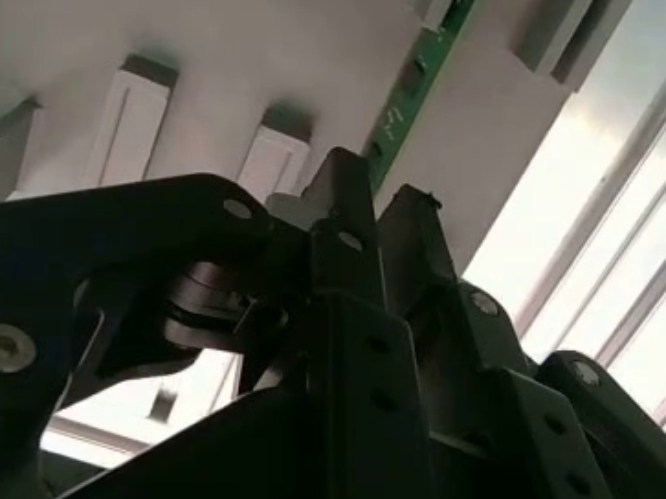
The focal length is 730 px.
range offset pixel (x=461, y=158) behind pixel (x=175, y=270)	14.2 cm.
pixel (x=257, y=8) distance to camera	22.2 cm.
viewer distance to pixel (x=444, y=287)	12.7 cm.
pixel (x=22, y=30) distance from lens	22.5 cm.
